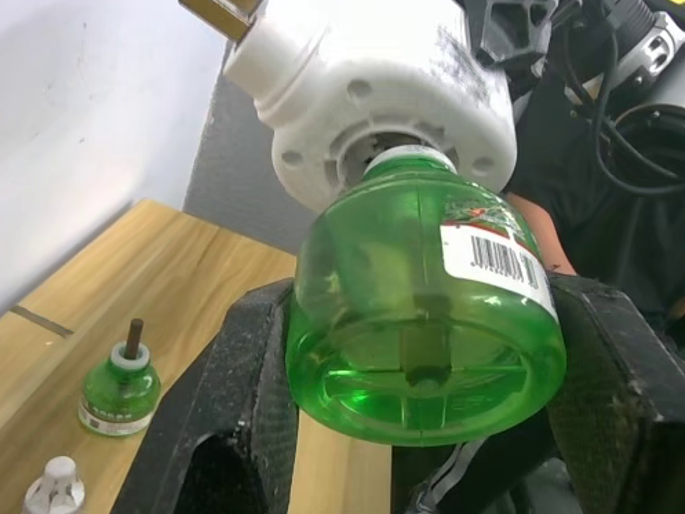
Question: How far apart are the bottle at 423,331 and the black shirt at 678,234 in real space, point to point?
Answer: 99.5 cm.

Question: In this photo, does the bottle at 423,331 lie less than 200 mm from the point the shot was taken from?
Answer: Yes.

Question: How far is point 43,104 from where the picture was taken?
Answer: 34.0 cm.

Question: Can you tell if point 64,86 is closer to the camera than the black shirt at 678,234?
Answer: Yes.

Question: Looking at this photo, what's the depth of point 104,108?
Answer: 42.1 cm.

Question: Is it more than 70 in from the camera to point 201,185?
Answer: No.

